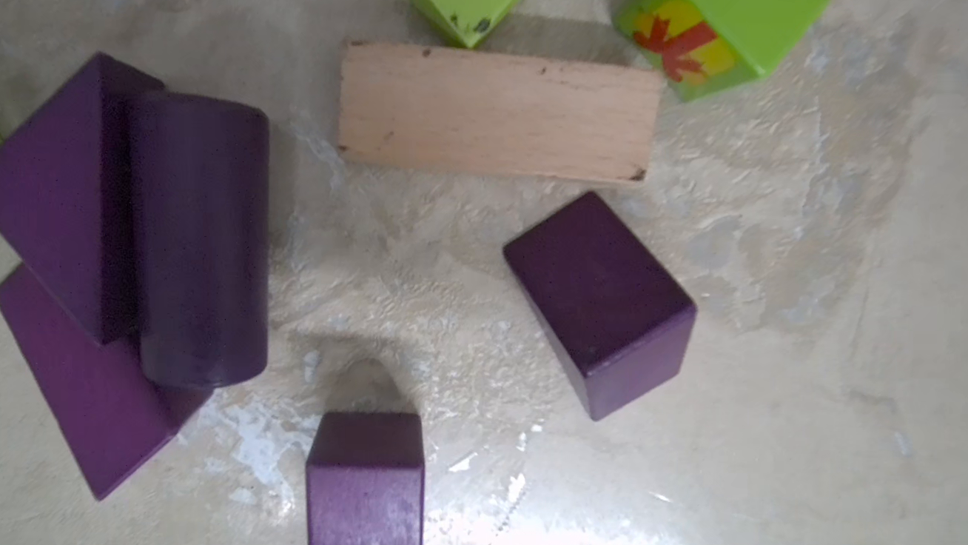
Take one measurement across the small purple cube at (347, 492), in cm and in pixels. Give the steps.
Real size ~ 2.9 cm
Endpoints: (306, 492), (423, 492)
Size in pixels = 423 - 306 = 117 px
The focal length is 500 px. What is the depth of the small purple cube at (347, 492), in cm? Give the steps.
Distance from the camera = focal length * real size / size in pixels = 500 * 2.9 / 117 = 12.4 cm
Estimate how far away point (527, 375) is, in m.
0.147
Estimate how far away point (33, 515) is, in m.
0.155
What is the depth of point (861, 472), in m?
0.156
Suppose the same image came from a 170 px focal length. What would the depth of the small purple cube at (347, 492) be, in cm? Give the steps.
Distance from the camera = focal length * real size / size in pixels = 170 * 2.9 / 117 = 4.2 cm
